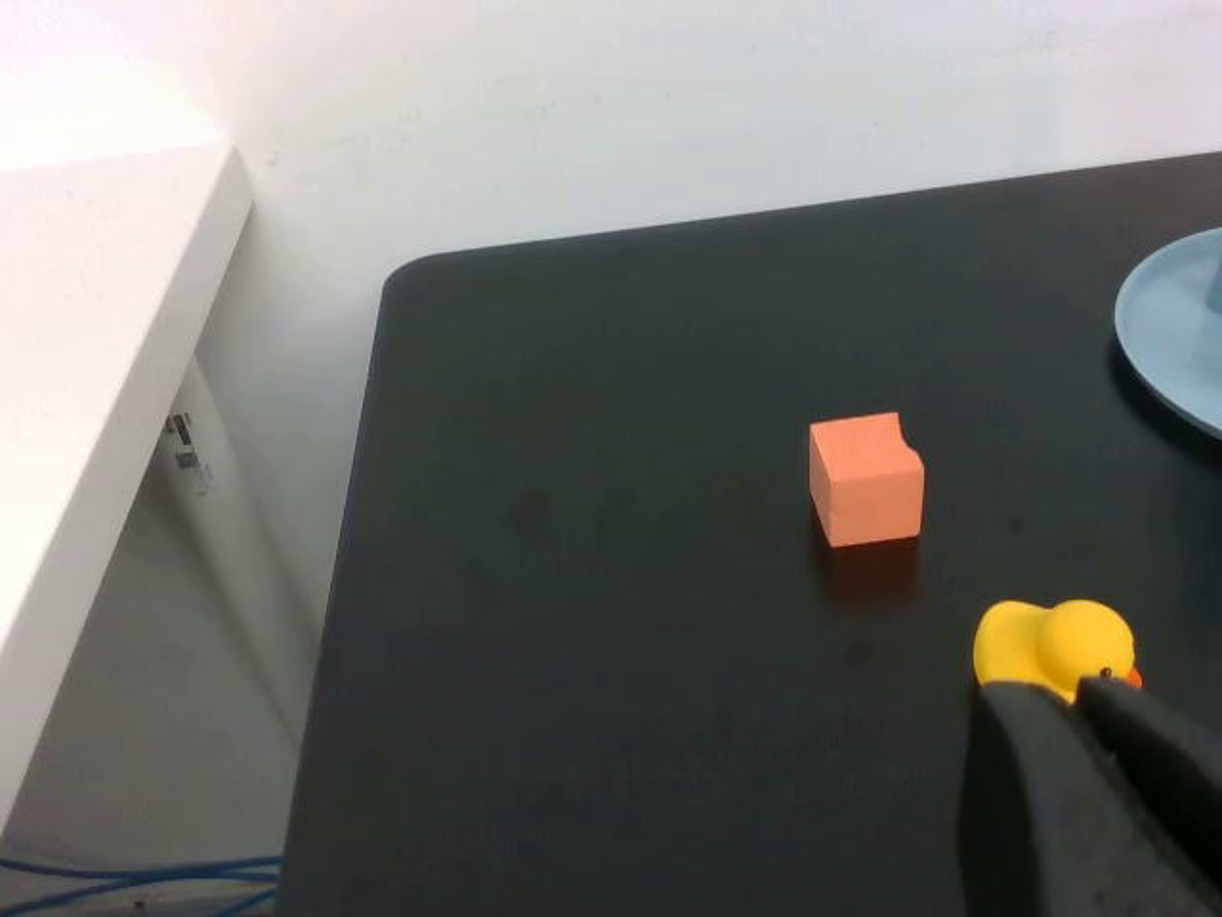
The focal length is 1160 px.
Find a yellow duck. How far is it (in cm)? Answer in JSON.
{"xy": [1033, 644], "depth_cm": 41.1}
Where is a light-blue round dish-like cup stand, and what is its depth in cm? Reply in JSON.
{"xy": [1169, 304], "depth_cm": 60.0}
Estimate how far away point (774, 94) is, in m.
0.697
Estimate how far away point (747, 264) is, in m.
0.688
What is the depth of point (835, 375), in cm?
59.2
